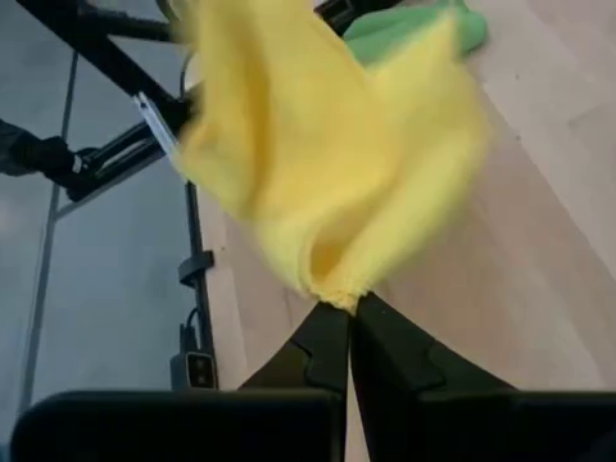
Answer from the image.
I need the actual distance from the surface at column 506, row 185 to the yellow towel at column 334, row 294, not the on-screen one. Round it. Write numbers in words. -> Thirty-nine centimetres
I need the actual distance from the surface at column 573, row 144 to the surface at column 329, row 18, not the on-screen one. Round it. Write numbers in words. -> Forty centimetres
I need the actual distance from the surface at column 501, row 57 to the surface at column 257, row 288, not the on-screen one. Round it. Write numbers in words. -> Forty-one centimetres
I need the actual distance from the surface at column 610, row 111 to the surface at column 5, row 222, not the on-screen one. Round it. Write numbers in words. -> Three hundred two centimetres
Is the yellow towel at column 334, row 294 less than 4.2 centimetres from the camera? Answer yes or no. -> No
